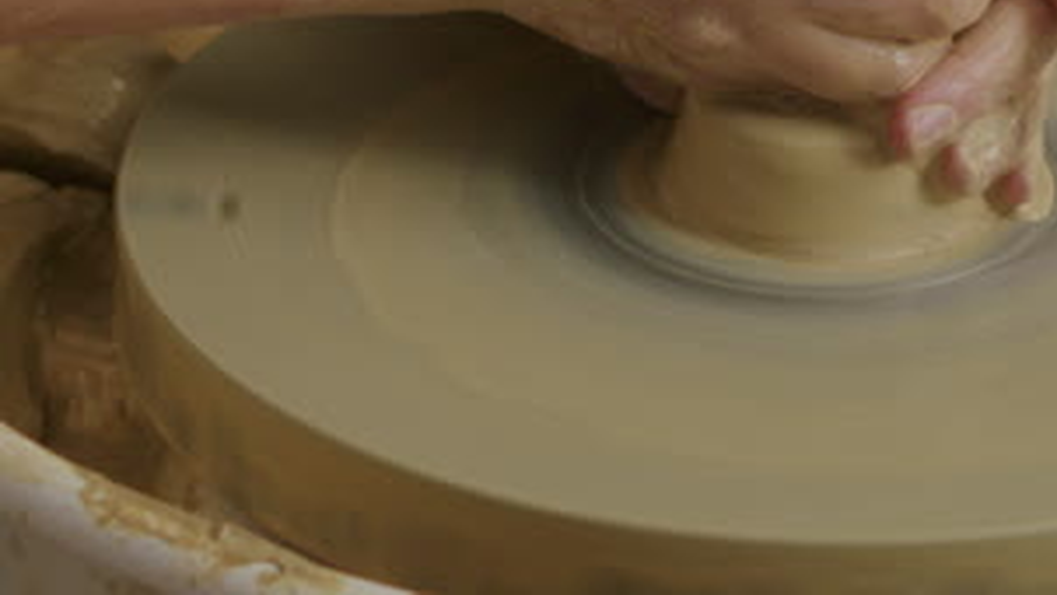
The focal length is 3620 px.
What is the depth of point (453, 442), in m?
0.730
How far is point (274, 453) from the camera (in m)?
0.745
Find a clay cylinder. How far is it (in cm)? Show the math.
Location: (806, 187)
Edge pixels: (656, 155), (999, 229)
Size in the image = √((999 - 656)² + (229 - 155)²) = 351 px
Actual size ≈ 7.7 cm
Depth = focal length × actual size / size in the image = 3620 × 7.7 / 351 = 79.4 cm
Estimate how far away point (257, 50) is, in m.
0.869
